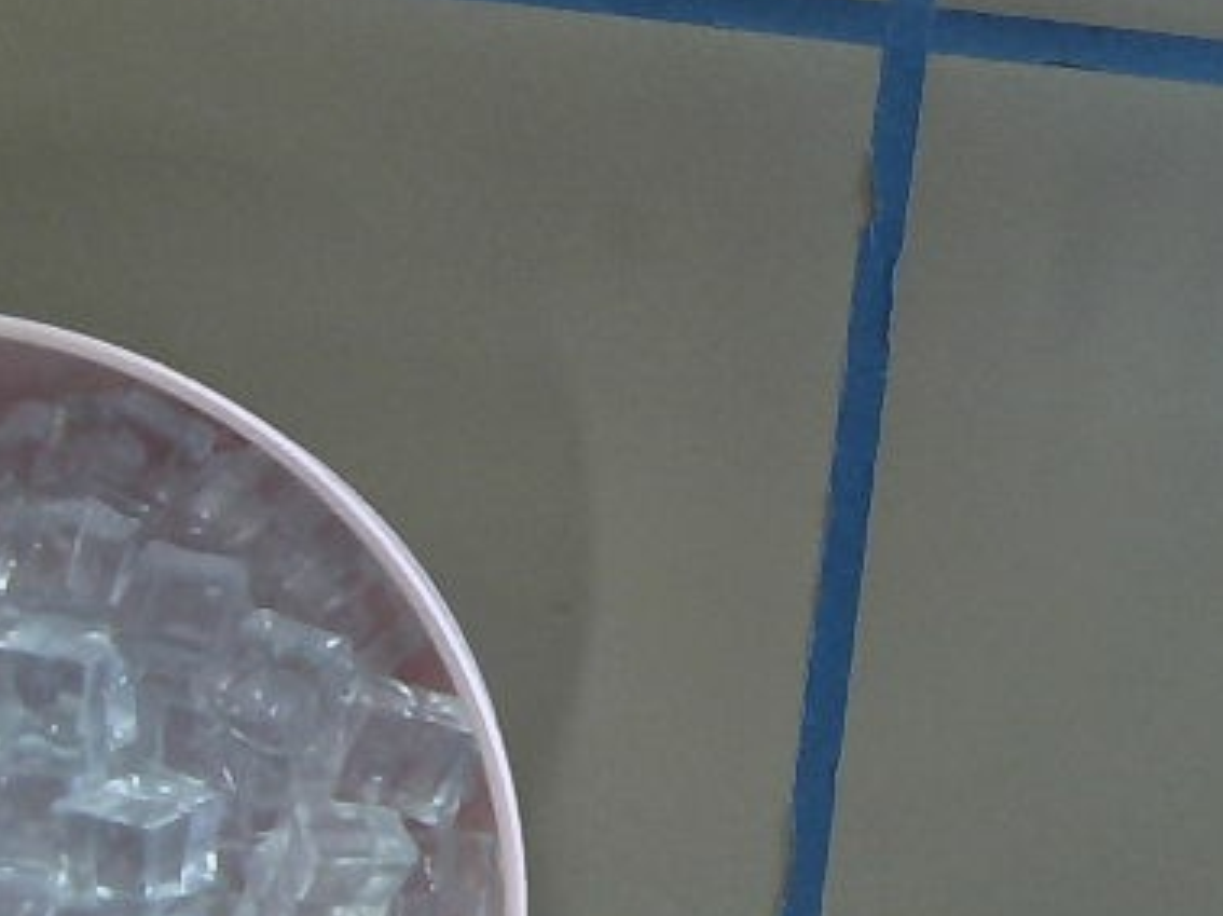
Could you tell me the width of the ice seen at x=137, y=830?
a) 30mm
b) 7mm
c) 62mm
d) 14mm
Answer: a
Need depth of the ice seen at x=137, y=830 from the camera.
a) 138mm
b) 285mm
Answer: b
